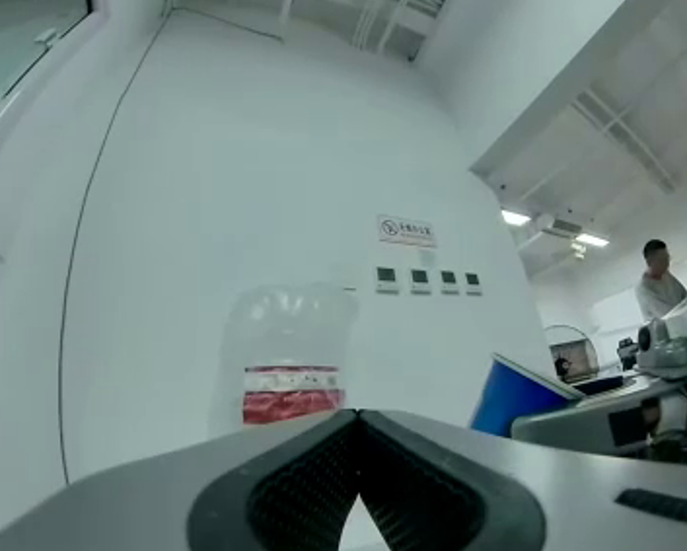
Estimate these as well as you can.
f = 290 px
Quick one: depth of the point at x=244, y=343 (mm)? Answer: 554
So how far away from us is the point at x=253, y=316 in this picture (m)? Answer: 0.572
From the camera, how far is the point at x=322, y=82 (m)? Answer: 1.470
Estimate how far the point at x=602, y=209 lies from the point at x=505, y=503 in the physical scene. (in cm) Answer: 653.9
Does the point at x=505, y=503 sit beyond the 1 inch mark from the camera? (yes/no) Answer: yes
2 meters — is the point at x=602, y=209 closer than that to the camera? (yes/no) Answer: no
